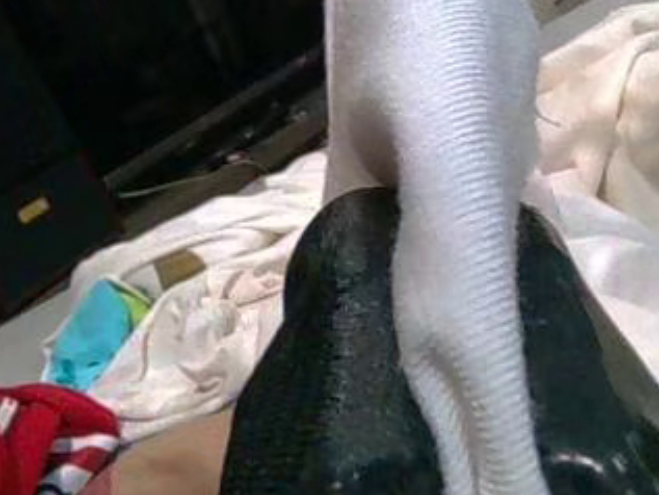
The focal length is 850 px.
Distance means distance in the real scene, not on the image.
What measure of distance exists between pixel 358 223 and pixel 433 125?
0.013 m

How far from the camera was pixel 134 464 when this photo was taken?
275mm

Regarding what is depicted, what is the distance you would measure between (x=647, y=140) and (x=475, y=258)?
1.053 feet

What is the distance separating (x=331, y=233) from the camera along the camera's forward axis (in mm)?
74

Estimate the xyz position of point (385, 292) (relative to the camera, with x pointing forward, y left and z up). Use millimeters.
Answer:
(67, -4, -3)

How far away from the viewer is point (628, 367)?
6.6 centimetres

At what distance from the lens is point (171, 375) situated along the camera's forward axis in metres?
0.420

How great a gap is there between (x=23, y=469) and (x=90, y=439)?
0.046 meters

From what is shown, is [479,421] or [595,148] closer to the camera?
[479,421]

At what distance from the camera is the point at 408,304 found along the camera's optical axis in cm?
6.1

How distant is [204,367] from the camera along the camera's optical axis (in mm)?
399

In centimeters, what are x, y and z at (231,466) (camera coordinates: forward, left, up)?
(6.6, 0.7, -1.6)

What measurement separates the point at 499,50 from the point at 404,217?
16 mm

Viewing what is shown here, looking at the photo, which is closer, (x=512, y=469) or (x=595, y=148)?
(x=512, y=469)

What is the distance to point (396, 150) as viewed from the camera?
0.066 meters

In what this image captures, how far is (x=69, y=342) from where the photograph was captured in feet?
1.629

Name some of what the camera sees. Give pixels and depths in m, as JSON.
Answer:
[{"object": "white cloth", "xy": [450, 288], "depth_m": 0.060}]
